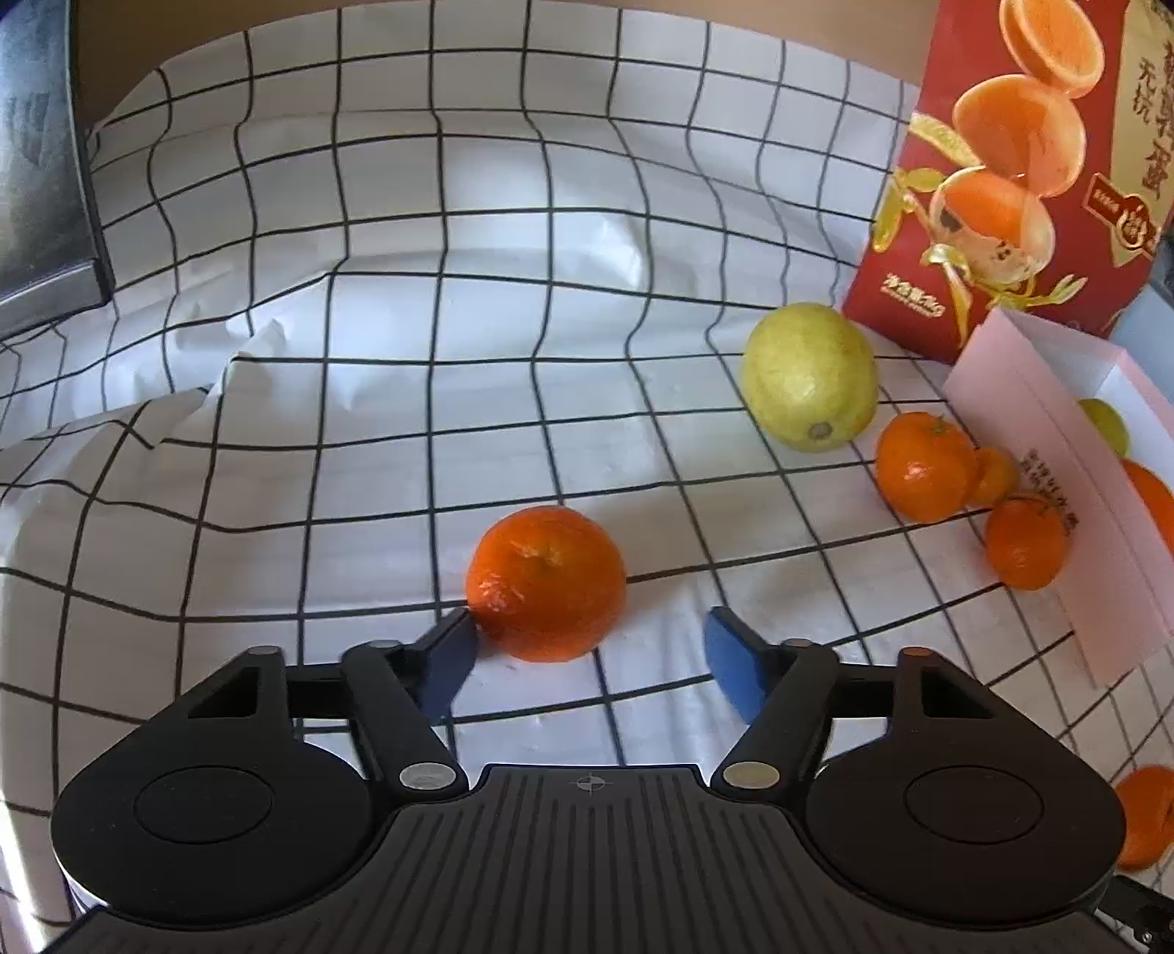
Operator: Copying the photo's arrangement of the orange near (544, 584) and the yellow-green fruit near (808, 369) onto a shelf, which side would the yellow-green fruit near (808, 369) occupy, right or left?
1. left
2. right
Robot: 2
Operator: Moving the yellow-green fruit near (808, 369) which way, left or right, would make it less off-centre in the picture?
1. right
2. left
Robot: 2
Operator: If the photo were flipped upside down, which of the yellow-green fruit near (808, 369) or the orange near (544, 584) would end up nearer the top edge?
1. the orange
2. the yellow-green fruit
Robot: 1
